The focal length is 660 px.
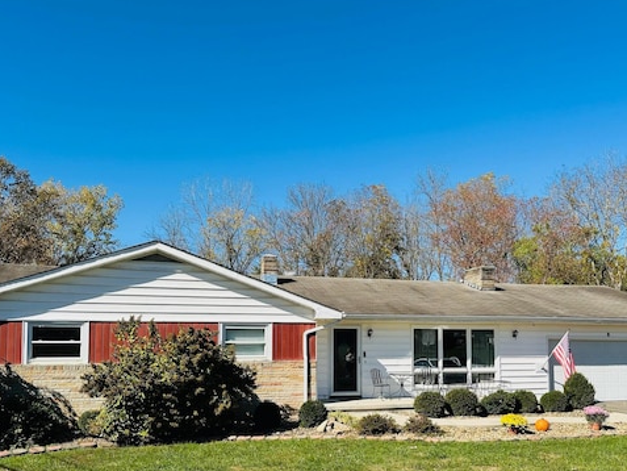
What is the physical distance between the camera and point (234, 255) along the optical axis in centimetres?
3745

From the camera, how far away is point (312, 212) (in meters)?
38.4

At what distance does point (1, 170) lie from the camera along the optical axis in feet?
109

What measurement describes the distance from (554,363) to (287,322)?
8.32 metres

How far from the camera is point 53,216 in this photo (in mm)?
35325

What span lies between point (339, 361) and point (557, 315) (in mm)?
6337

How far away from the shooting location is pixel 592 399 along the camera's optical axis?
16.7 m

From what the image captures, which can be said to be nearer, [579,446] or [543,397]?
[579,446]

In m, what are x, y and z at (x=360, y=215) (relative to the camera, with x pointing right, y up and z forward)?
(2.75, 1.18, 38.44)

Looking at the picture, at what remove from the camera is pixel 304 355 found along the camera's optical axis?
1570 centimetres

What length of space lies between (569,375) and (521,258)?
62.4 feet

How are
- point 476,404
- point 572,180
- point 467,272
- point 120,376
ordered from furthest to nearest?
1. point 572,180
2. point 467,272
3. point 476,404
4. point 120,376

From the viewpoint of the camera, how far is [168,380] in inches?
475

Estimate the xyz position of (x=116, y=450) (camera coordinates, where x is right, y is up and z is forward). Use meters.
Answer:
(-3.34, -3.65, 11.48)

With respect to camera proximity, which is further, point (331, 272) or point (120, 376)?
point (331, 272)

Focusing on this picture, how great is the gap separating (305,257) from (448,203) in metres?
8.68

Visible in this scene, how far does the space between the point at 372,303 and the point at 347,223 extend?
66.2 feet

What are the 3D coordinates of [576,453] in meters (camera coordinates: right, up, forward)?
(4.37, -3.62, 10.87)

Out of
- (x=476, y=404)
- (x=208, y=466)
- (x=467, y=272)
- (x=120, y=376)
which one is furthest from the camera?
(x=467, y=272)

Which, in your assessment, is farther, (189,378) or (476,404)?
(476,404)

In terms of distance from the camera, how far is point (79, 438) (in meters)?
12.8

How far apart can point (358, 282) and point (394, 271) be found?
57.7ft

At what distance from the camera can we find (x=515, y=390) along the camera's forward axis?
18066mm
